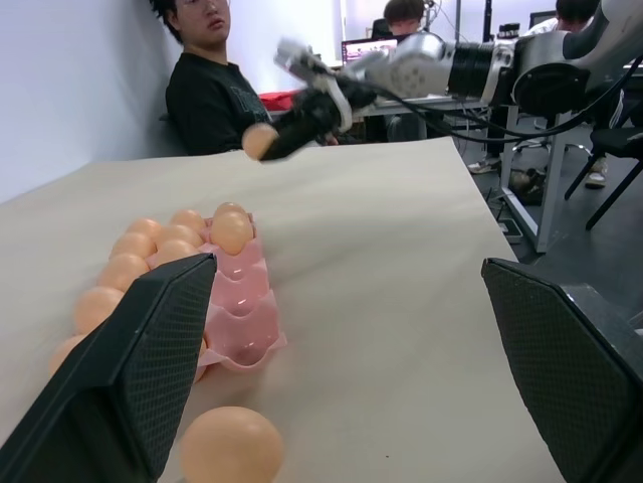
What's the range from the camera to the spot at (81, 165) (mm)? Somewhere near 848 mm.
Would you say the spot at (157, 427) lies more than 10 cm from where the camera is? no
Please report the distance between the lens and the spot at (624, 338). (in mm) It's roughly 63 mm from the lens.
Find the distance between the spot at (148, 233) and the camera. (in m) Roughly 0.389 m.
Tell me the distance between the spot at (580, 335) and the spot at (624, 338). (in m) Estimated: 0.006 m.
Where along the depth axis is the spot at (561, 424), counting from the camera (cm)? Estimated at 7.1 cm.
